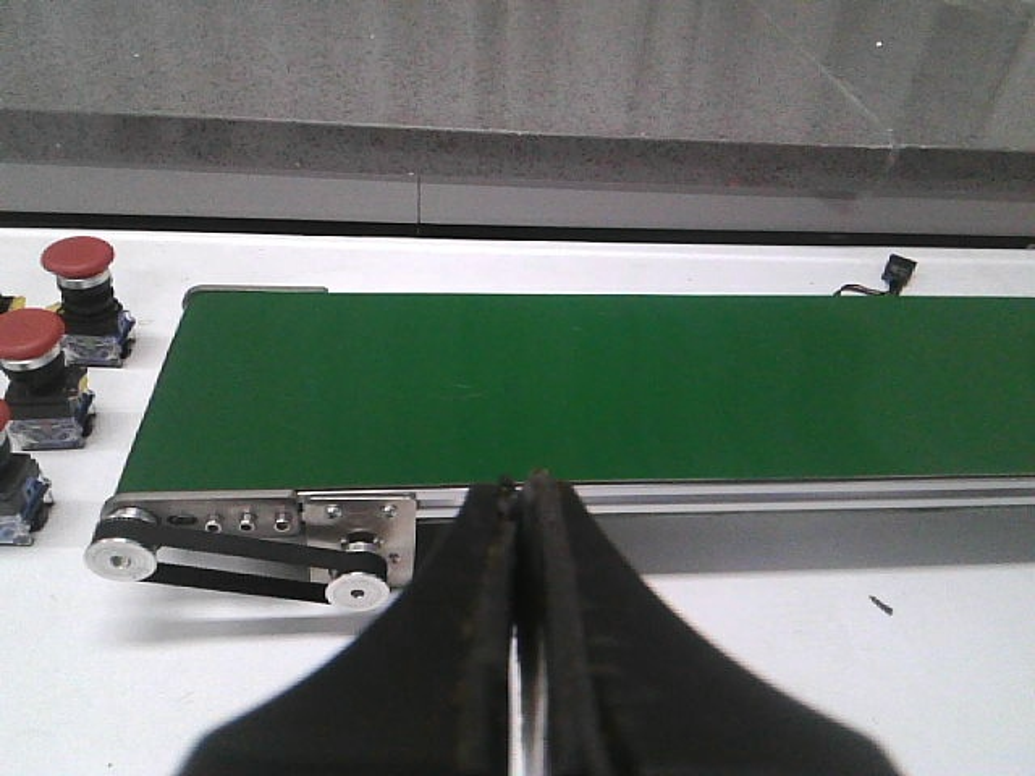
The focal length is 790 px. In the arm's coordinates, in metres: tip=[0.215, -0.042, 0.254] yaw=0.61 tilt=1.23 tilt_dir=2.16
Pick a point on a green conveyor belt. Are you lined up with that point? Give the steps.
Green conveyor belt: at (285, 388)
Spot straight below the gripper: below the image
Gap right in the image ≈ -0.098 m
Gap up in the image ≈ 0.228 m
Image right, in the arm's axes = (cos(yaw), sin(yaw)) = (cos(0.61), sin(0.61)) = (0.820, 0.573)
Image up, in the arm's axes = (-sin(yaw), cos(yaw)) = (-0.573, 0.820)
Move = gap right * image right + gap up * image up = -0.098 * (0.820, 0.573) + 0.228 * (-0.573, 0.820) = (-0.211, 0.131) m
Goal = tip + move = (0.215, -0.042) + (-0.211, 0.131) = (0.004, 0.089) m
Distance to move = sqrt((-0.211)^2 + 0.131^2) = 0.248 m
Lined up (within 0.02 m)? 0.248 >= 0.02, so no
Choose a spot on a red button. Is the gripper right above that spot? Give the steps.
Red button: at (73, 257)
Spot straight below the gripper: below the image
Gap right in the image ≈ -0.237 m
Gap up in the image ≈ 0.319 m
Image right, in the arm's axes = (cos(yaw), sin(yaw)) = (cos(0.61), sin(0.61)) = (0.820, 0.573)
Image up, in the arm's axes = (-sin(yaw), cos(yaw)) = (-0.573, 0.820)
Move = gap right * image right + gap up * image up = -0.237 * (0.820, 0.573) + 0.319 * (-0.573, 0.820) = (-0.377, 0.126) m
Goal = tip + move = (0.215, -0.042) + (-0.377, 0.126) = (-0.162, 0.084) m
Distance to move = sqrt((-0.377)^2 + 0.126^2) = 0.397 m
Lined up (within 0.02 m)? 0.397 >= 0.02, so no
